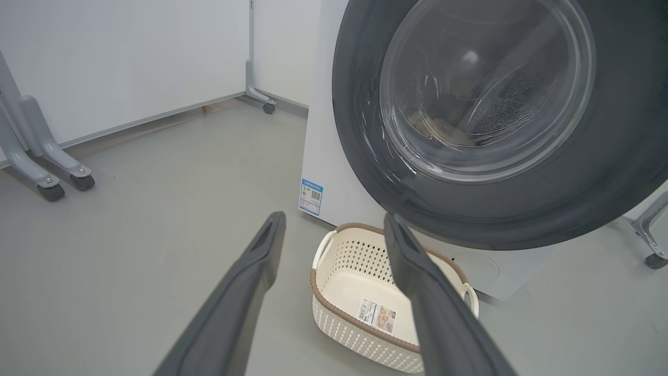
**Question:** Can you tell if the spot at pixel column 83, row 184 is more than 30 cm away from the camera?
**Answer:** Yes.

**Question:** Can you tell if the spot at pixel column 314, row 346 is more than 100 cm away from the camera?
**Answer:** No.

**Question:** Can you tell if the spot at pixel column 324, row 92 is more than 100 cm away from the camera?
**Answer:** No.

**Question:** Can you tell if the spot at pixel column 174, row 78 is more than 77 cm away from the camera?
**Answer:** Yes.

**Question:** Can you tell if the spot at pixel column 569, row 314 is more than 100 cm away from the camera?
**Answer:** No.

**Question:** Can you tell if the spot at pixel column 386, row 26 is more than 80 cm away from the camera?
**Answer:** No.

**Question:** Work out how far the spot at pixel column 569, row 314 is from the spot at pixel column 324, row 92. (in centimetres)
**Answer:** 84.7 cm.

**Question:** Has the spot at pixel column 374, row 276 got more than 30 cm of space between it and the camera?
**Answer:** Yes.

